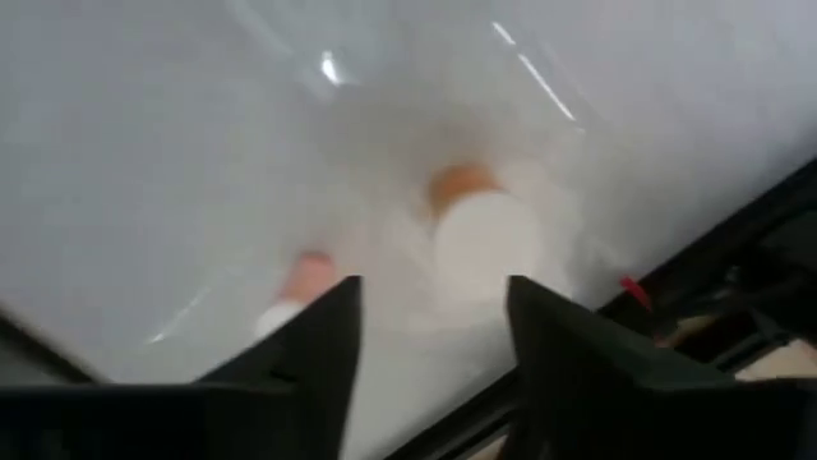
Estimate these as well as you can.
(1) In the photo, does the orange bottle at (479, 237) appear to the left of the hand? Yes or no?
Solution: no
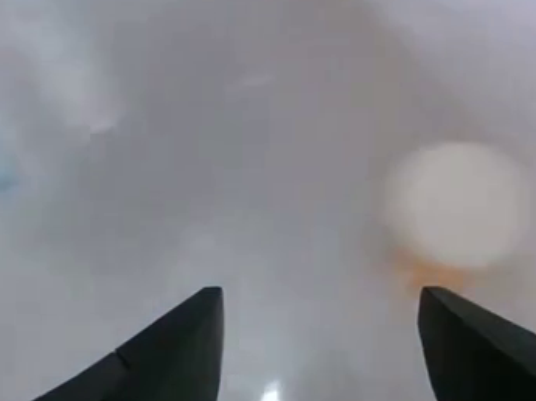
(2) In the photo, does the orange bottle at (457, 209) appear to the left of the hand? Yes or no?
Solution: no
